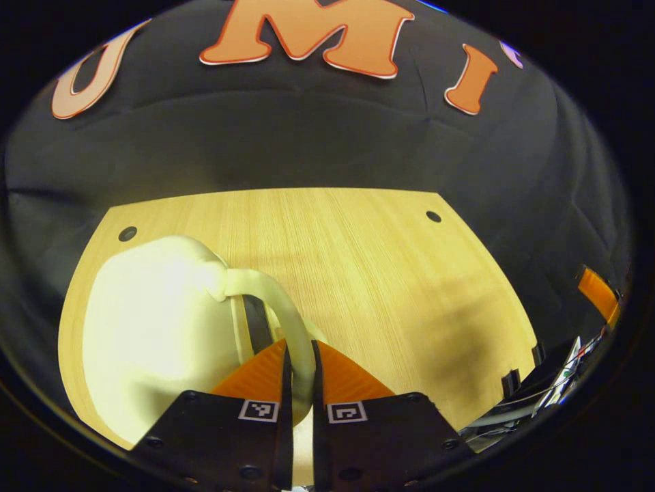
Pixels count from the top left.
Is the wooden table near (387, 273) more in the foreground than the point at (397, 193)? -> Yes
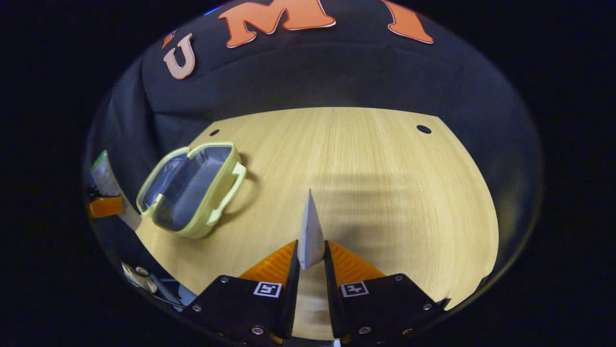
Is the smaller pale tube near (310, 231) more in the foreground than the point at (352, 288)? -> No
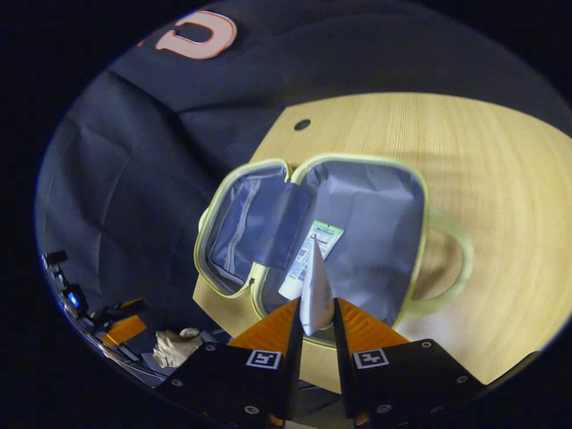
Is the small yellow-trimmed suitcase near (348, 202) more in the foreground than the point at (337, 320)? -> No
